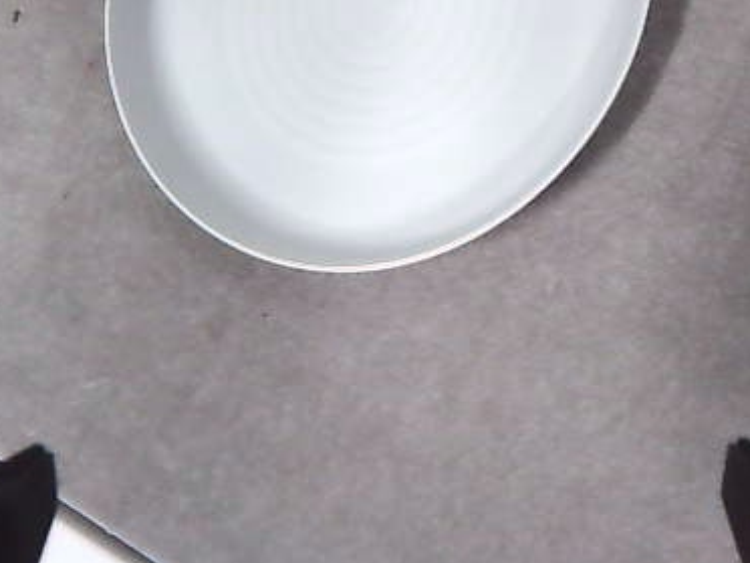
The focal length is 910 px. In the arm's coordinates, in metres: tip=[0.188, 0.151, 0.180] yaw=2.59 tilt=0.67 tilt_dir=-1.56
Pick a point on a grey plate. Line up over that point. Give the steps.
Grey plate: at (386, 3)
Going straight down, the gripper lands at: (596, 446)
Error right in the picture ≈ -0.062 m
Error up in the picture ≈ 0.144 m
Picture right, in the arm's axes = (cos(yaw), sin(yaw)) = (cos(2.59), sin(2.59)) = (-0.852, 0.524)
Picture up, in the arm's axes = (-sin(yaw), cos(yaw)) = (-0.524, -0.852)
Move = error right × picture right + error up × picture up = -0.062 × (-0.852, 0.524) + 0.144 × (-0.524, -0.852) = (-0.023, -0.155) m
Goal = tip + move = (0.188, 0.151) + (-0.023, -0.155) = (0.165, -0.004) m
Distance to move = √((-0.023)² + (-0.155)²) = 0.157 m
Lined up to begin with (within 0.02 m)? 0.157 ≥ 0.02, so no
